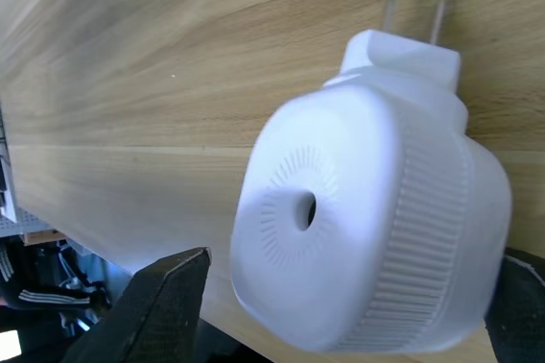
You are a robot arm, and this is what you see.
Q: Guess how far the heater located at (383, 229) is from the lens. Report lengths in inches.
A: ~2.8 inches.
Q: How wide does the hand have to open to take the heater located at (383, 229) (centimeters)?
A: ~6.8 centimeters.
